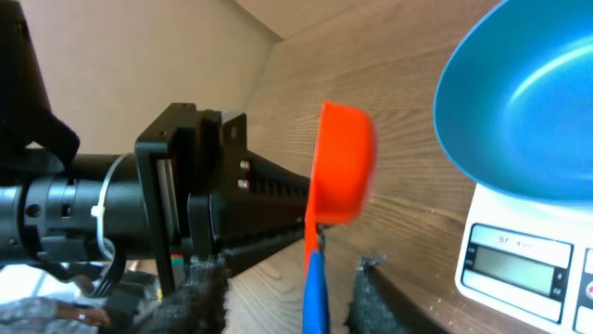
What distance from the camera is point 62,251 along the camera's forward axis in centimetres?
13.1

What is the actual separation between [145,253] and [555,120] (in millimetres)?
293

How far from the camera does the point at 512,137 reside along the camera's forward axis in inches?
9.64

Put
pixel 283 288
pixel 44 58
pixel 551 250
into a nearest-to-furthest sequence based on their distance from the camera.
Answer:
pixel 551 250, pixel 283 288, pixel 44 58

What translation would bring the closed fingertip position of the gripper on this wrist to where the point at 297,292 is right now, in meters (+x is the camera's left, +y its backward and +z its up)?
(-0.006, -0.337, -0.148)

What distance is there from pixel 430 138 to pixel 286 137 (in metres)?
0.328

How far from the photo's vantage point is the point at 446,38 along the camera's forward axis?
1.293ft

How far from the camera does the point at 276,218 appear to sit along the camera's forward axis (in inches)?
5.69

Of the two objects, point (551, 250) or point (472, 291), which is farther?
point (472, 291)

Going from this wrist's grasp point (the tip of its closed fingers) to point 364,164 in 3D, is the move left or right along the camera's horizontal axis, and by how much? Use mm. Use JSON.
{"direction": "right", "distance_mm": 31}

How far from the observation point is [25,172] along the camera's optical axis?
13.5 cm

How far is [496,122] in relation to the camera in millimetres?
253

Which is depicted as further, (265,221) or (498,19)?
(498,19)

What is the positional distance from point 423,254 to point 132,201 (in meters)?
0.280

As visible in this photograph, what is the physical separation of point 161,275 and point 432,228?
269 millimetres

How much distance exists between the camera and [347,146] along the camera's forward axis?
0.435ft

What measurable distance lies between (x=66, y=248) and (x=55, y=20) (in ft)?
2.480

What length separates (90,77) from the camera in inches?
27.43

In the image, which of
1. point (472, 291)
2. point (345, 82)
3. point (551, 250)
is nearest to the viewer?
point (551, 250)

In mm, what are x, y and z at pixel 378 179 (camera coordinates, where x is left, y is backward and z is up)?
(-110, -393, -18)

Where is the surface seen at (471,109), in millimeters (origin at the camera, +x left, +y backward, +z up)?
(-149, -252, 47)

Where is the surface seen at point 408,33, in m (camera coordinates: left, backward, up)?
(-0.174, -0.457, 0.201)

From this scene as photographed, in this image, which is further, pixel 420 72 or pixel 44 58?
pixel 44 58

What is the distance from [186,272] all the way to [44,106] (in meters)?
0.100

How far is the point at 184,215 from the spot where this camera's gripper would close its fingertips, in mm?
65

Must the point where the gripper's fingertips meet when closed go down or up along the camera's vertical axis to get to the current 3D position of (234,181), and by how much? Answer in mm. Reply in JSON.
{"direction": "up", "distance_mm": 27}

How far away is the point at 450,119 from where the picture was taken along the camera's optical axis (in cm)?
24.1
